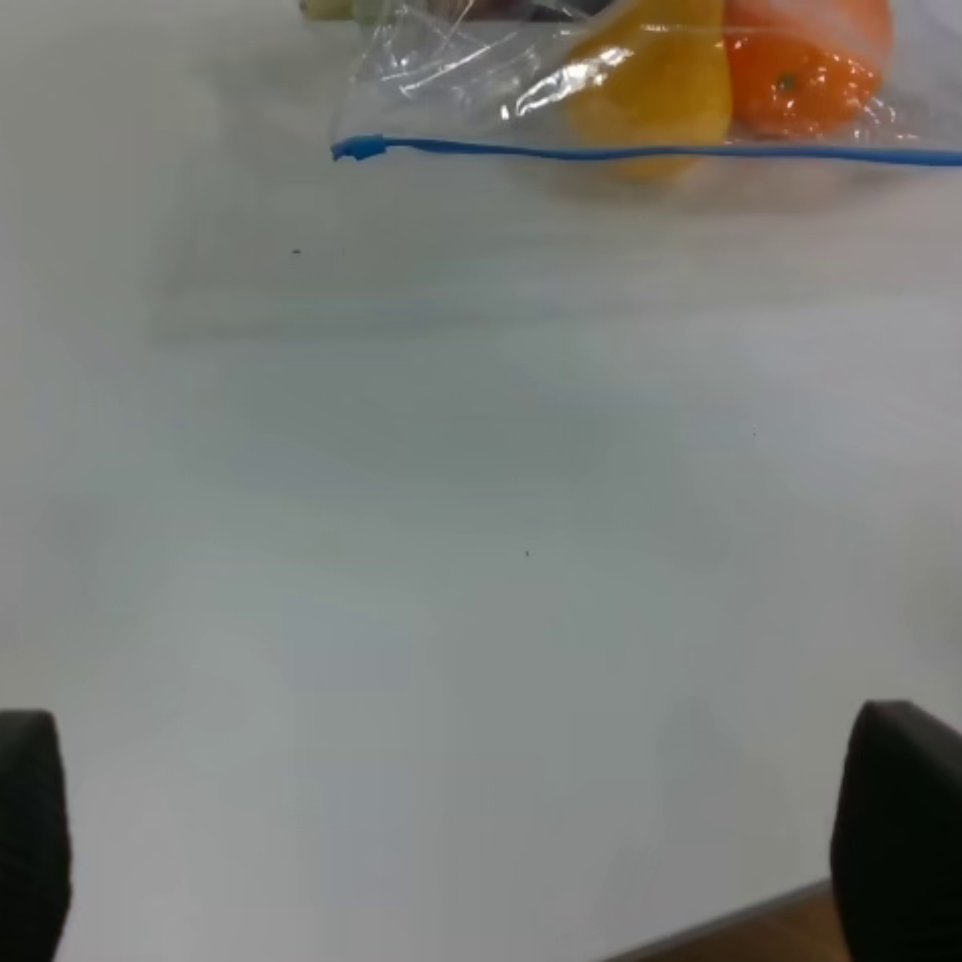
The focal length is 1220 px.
Q1. Need to align with the bag near 472,79: what's my horizontal and vertical correction? (in cm)
A1. right 1.9 cm / up 3.4 cm

Q2. How far does the hand need to go straight ahead to be even with the bag near 472,79? (in cm)
A2. 42.1 cm

